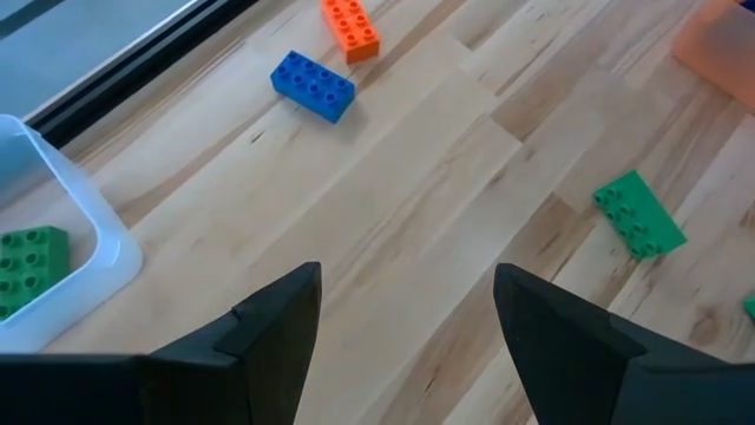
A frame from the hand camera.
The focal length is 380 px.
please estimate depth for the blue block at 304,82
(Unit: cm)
Approximately 31.4 cm
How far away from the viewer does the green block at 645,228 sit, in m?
Approximately 0.282 m
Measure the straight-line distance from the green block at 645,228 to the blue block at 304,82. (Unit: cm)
Approximately 28.8 cm
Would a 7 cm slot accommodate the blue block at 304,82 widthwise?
Yes
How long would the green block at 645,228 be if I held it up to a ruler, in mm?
Approximately 62 mm
